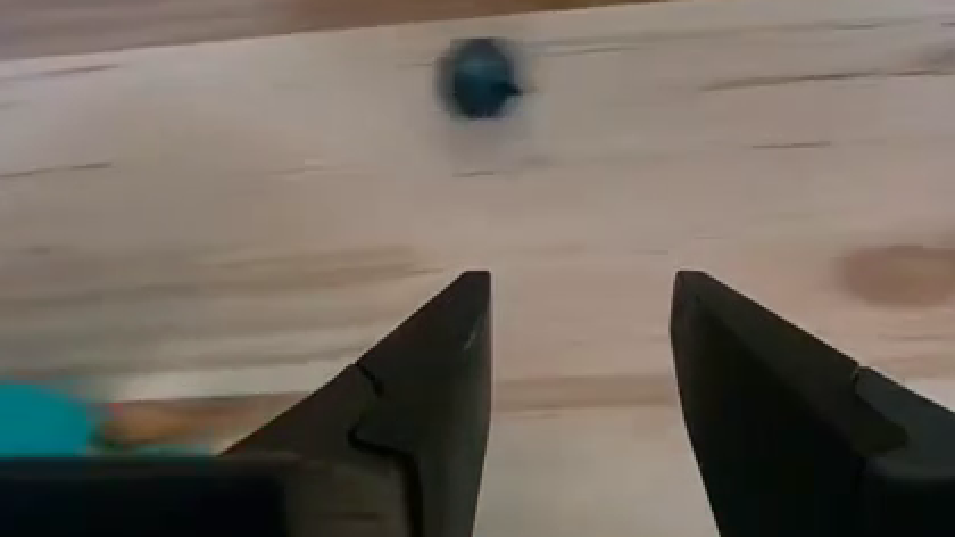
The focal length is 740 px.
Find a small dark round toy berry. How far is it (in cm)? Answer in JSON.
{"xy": [480, 87], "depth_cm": 13.9}
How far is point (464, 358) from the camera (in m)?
0.079
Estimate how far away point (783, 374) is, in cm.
7.3
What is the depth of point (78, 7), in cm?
13.8
